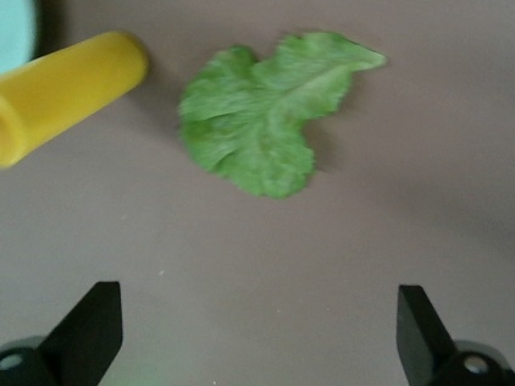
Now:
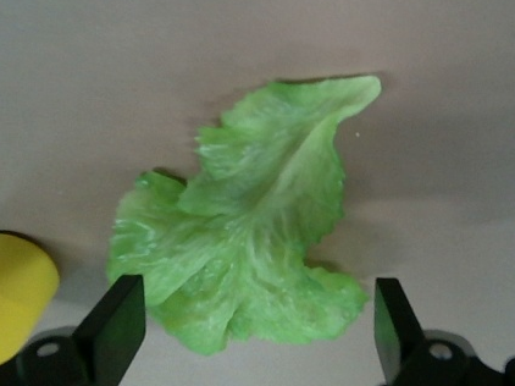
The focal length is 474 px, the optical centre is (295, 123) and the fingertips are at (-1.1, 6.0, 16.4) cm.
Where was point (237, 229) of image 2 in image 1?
[269, 100]
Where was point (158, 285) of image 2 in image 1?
[209, 107]
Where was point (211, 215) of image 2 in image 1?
[262, 84]
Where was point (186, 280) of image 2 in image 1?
[225, 113]
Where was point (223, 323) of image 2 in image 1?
[225, 152]
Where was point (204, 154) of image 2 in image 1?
[281, 50]
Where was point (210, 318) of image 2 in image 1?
[220, 145]
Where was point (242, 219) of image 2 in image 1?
[275, 96]
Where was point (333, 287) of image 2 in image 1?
[301, 158]
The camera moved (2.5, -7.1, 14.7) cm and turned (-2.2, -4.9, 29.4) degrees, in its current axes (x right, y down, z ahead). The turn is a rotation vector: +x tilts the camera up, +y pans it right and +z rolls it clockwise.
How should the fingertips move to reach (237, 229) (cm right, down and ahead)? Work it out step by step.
Match in image 1: (269, 100)
Lens distortion: small
Without the rotation = (269, 100) rotated by (2.2, 4.9, -29.4) degrees = (295, 88)
Shift in y = 88 - 229 = -141 px
Pixels from centre = 88 - 123 = -35 px
Depth = (focal length × move down - pixels from centre × move ahead) / shift = (474 × (-7.1) - (-35) × 14.7) / (-141) = (-3365.4 - (-514.5)) / (-141) = -2850.9 / (-141) = 20.2 cm
Right of the camera = (x - centre x) × depth / focal length = (237 - 295) × 20.2 / 474 = -2.5 cm
Down from the camera = (y - centre y) × depth / focal length = (229 - 123) × 20.2 / 474 = 4.5 cm
Offset = (right, down, depth) - fingertips = (-2.5, 4.5, 20.2) - (-1.1, 6.0, 16.4) = (-1.4, -1.5, 3.8) cm
Between the fingers? no
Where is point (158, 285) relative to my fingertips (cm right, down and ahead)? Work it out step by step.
Match in image 1: (209, 107)
Lens distortion: small
Without the rotation = (209, 107) rotated by (2.2, 4.9, -29.4) degrees = (247, 124)
Shift in y = 124 - 285 = -161 px
Pixels from centre = 124 - 123 = 1 px
Depth = (focal length × move down - pixels from centre × move ahead) / shift = (474 × (-7.1) - 1 × 14.7) / (-161) = (-3365.4 - 14.7) / (-161) = -3380.1 / (-161) = 21.0 cm
Right of the camera = (x - centre x) × depth / focal length = (158 - 295) × 21.0 / 474 = -6.1 cm
Down from the camera = (y - centre y) × depth / focal length = (285 - 123) × 21.0 / 474 = 7.2 cm
Offset = (right, down, depth) - fingertips = (-6.1, 7.2, 21.0) - (-1.1, 6.0, 16.4) = (-5.0, 1.2, 4.6) cm
Between the fingers? no
